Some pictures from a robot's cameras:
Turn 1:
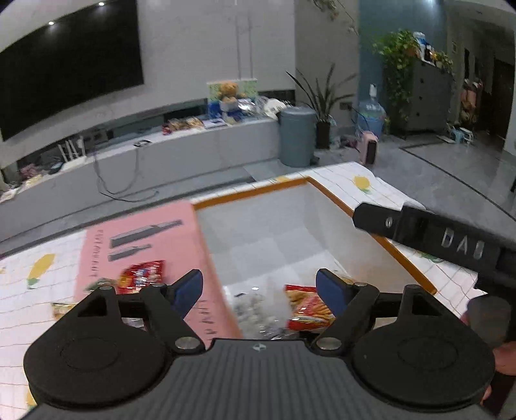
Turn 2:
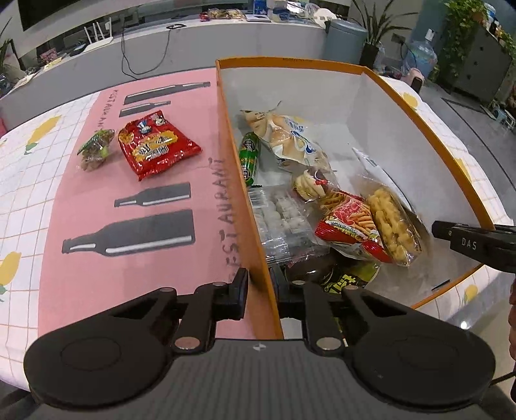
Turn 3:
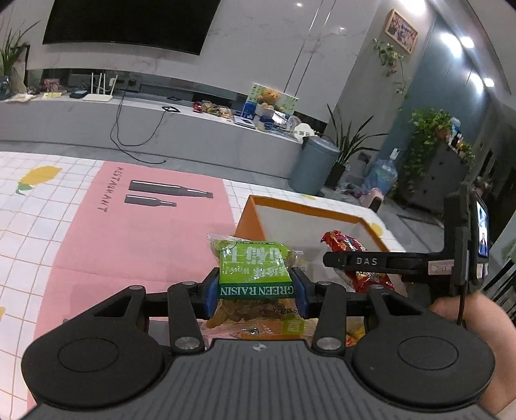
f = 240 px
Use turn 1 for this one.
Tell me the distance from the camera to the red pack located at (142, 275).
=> Close to 35.0 cm.
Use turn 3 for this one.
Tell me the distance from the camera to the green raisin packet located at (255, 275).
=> I'd estimate 12.7 cm.
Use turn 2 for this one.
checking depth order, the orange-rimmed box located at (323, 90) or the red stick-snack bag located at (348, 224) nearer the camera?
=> the red stick-snack bag
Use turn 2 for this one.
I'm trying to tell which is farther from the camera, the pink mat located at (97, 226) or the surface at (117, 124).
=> The surface at (117, 124) is further away.
